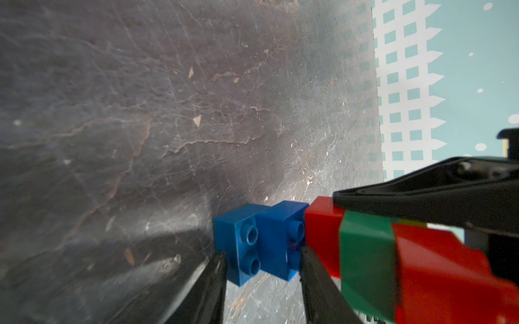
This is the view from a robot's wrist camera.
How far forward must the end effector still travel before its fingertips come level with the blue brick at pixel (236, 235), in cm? 0.6
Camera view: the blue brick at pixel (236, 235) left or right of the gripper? left
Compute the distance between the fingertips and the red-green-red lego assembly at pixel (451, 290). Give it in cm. 7.2
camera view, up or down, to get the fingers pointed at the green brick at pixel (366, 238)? up
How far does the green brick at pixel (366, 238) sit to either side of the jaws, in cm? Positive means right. 4.4
